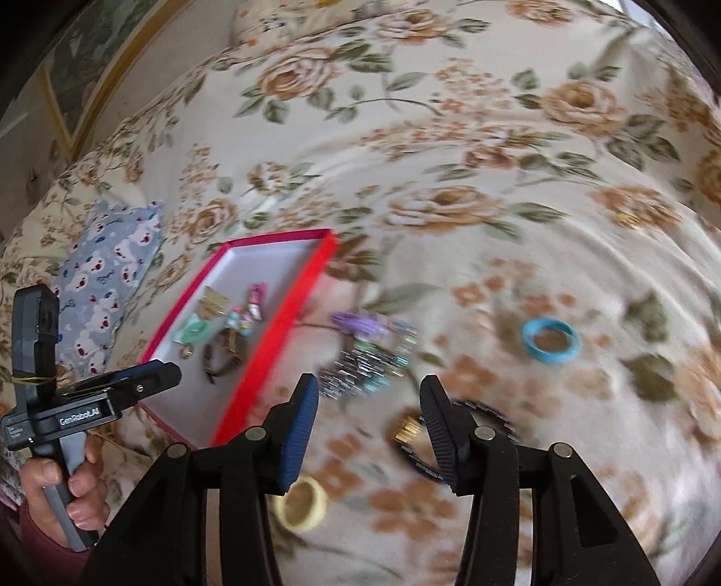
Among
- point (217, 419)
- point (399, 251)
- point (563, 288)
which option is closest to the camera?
point (563, 288)

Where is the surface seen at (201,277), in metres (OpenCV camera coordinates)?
(-0.255, -0.048, 0.373)

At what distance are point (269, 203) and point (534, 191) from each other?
19.11 inches

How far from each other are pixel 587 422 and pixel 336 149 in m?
0.568

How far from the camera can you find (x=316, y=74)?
1.320ft

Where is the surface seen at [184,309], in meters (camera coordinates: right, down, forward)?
(-0.268, 0.000, 0.347)

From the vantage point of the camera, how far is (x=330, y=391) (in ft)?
0.671

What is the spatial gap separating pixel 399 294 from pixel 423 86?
431 millimetres

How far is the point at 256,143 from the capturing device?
489 mm

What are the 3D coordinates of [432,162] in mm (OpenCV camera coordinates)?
(109, -238, 398)

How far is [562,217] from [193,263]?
653mm

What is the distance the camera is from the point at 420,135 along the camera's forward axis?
445 mm

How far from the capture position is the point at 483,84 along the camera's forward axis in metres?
0.353

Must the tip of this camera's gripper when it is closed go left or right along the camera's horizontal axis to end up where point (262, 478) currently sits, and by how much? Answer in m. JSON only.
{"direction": "left", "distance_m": 0.030}

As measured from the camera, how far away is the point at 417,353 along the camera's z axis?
0.204 meters

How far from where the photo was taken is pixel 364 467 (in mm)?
150

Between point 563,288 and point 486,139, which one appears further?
point 486,139

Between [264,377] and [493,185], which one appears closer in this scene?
[264,377]

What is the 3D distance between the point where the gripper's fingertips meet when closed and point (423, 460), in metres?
0.063

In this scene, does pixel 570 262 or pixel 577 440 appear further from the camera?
pixel 570 262

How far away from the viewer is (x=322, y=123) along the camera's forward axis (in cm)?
46.0

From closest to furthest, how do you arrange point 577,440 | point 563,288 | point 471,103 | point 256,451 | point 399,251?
1. point 256,451
2. point 577,440
3. point 563,288
4. point 399,251
5. point 471,103

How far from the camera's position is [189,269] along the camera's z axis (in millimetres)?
504

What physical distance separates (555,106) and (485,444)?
575 mm

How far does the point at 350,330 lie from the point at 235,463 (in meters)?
0.185

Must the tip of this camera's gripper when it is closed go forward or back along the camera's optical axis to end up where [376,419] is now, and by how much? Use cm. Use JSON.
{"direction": "forward", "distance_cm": 4.5}

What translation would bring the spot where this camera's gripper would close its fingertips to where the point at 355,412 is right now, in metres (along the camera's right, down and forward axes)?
(-0.008, 0.036, 0.055)
